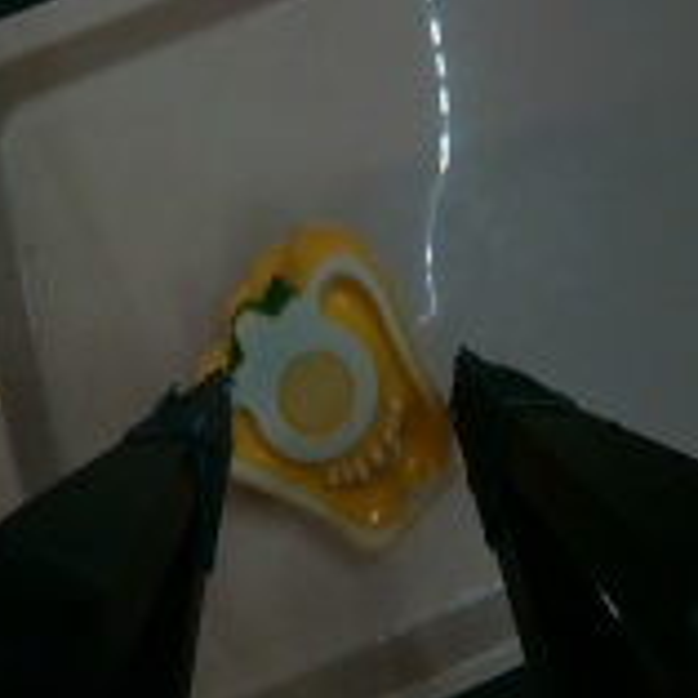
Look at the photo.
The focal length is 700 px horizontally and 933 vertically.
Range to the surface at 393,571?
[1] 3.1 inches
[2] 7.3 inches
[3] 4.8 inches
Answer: [2] 7.3 inches
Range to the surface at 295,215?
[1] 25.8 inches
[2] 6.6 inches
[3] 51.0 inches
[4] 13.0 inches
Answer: [2] 6.6 inches
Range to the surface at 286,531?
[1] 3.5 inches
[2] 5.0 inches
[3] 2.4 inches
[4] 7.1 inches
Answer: [4] 7.1 inches
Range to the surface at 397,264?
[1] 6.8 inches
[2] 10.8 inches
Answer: [1] 6.8 inches
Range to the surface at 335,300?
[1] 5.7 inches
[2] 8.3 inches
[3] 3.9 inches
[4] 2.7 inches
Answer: [1] 5.7 inches
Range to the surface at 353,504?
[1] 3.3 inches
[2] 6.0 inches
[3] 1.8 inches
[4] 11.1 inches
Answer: [2] 6.0 inches
